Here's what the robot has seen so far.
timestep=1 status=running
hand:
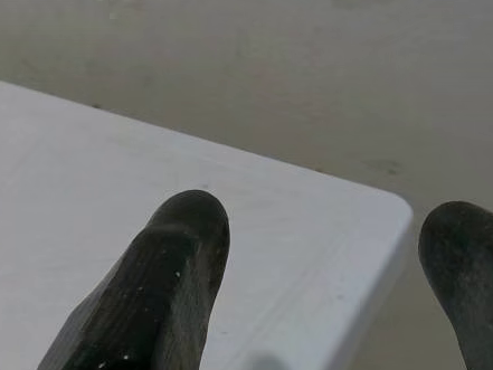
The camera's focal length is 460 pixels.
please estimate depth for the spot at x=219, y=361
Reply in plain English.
The camera is 19.7 cm from the spot at x=219, y=361.
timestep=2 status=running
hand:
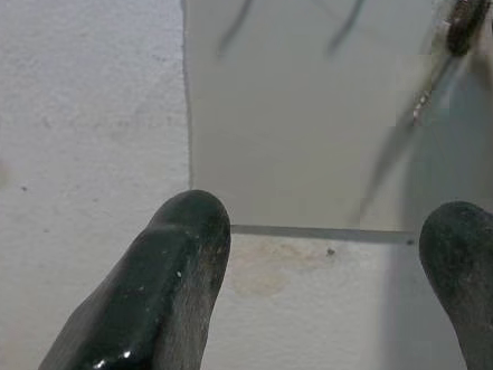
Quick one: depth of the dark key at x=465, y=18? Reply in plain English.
The depth is 22.9 cm.
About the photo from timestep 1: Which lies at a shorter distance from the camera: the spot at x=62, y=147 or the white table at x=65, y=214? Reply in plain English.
The white table at x=65, y=214 is nearer the lens.
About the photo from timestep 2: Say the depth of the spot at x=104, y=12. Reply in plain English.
27.3 cm.
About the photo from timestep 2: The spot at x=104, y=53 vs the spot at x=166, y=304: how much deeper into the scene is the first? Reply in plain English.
21.8 cm farther.
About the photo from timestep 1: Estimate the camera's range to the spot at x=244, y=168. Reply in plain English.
Estimated at 35.3 cm.
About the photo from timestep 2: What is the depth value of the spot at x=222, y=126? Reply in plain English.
That's 28.1 cm.
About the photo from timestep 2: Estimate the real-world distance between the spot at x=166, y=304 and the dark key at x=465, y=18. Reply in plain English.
It comes to 23.5 cm.
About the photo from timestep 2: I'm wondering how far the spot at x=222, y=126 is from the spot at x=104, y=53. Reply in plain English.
~8.4 cm
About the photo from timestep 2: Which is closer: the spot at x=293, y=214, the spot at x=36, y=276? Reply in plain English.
Closer: the spot at x=293, y=214
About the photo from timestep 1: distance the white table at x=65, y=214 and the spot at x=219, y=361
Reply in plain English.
roughly 16.1 cm
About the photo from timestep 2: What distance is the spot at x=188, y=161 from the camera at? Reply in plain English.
Approximately 29.6 cm.
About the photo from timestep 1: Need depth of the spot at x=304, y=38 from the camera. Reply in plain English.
About 42.7 cm from the camera.
